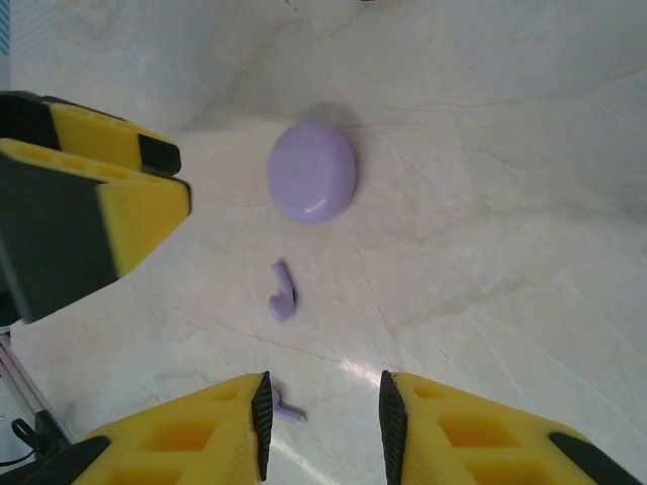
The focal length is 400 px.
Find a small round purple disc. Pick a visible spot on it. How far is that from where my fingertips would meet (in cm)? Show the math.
Where the fingertips would meet: at (325, 393), depth ≈ 9.3 cm
Small round purple disc: at (310, 167), depth ≈ 18.2 cm
Forward = object depth − fingertip depth = 18.2 − 9.3 = 8.9 cm
Right of the fingertips ≈ -0.5 cm
Down from the fingertips ≈ -7.0 cm
Straight-line distance = √(forward² + right² + down²) = √(8.9² + (-0.5)² + (-7.0)²) = 11.3 cm
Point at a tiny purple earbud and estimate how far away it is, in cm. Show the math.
Pixel: (281, 303)
Opposite edges: (282, 261), (282, 321)
Apparent size = 321 − 261 = 60 px
Actual size ≈ 3.4 cm
Depth = focal length × actual size / apparent size = 400 × 3.4 / 60 = 22.7 cm
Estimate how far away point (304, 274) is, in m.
0.216
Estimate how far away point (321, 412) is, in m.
0.215
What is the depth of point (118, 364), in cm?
37.1
